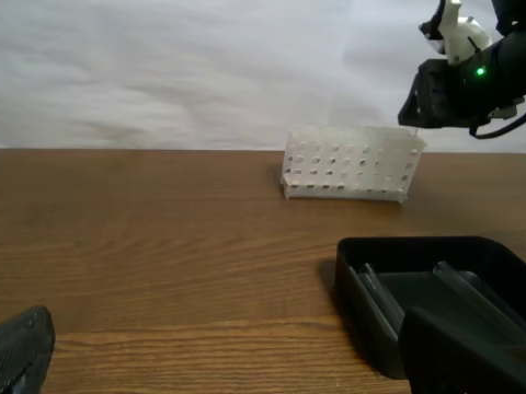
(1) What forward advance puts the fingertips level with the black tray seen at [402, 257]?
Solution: The gripper's remaining advance to be level with the black tray seen at [402, 257] is 0.239 meters.
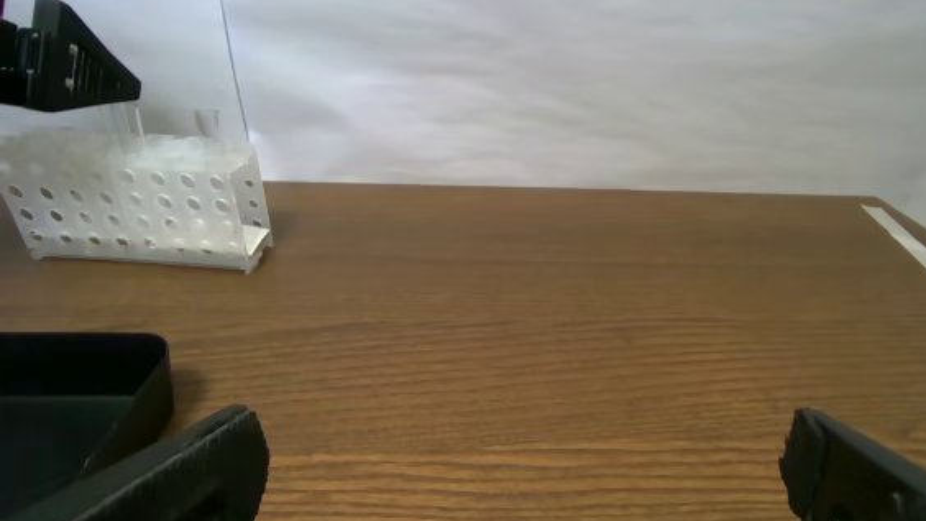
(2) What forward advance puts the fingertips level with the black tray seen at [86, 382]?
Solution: The gripper's remaining advance to be level with the black tray seen at [86, 382] is 0.139 meters.
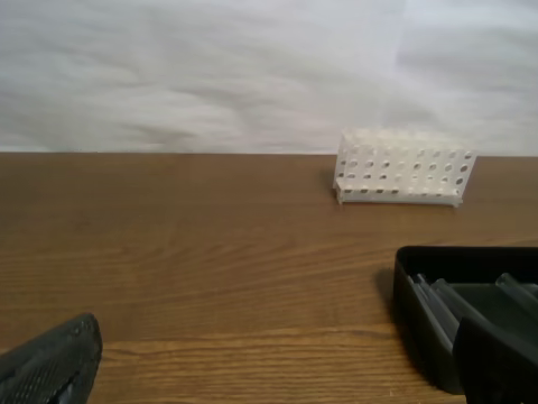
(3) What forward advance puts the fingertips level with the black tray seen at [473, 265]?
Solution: The gripper's remaining advance to be level with the black tray seen at [473, 265] is 0.241 meters.
